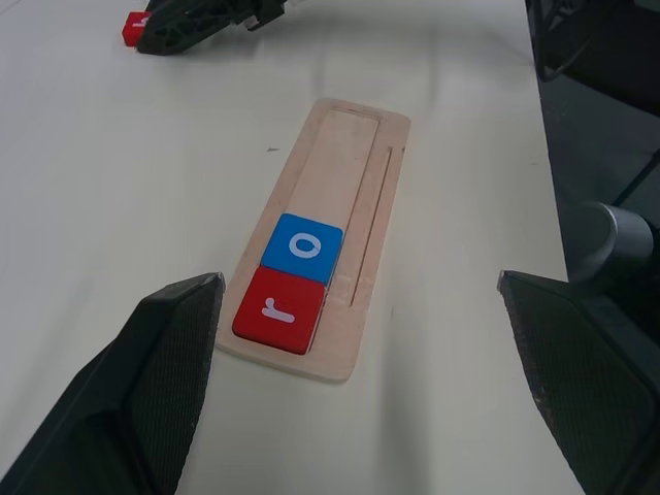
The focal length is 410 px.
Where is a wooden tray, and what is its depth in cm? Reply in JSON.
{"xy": [360, 155], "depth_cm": 20.6}
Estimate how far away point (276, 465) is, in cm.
12.6
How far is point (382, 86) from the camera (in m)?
0.25
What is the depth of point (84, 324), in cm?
14.9
